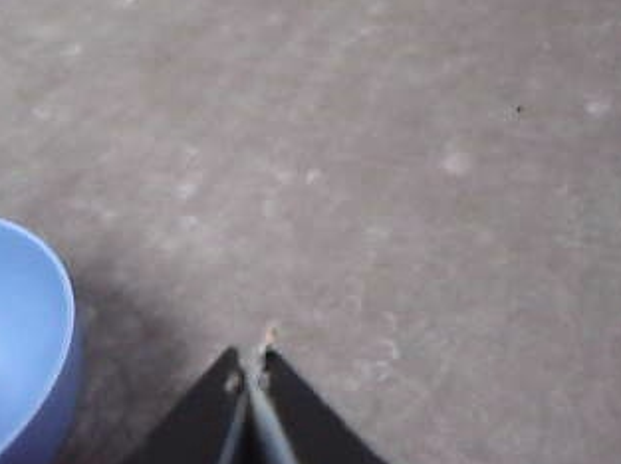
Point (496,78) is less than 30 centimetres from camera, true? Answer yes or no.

no

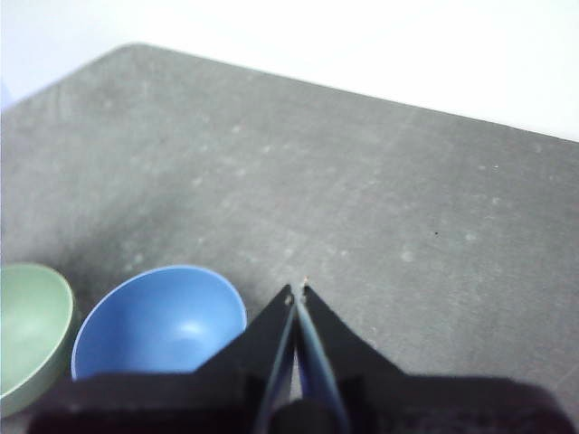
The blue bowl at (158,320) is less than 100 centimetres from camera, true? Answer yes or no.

yes

